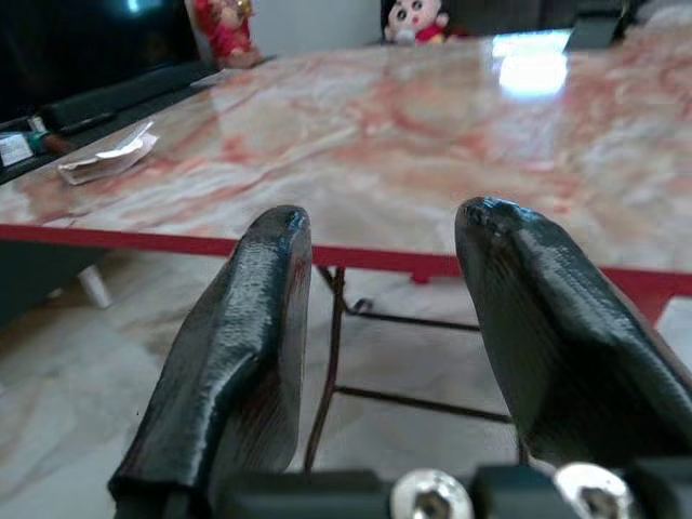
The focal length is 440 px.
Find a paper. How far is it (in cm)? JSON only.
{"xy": [109, 162], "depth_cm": 47.8}
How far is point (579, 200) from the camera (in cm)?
30.8
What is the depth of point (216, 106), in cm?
70.8
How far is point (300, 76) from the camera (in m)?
0.824
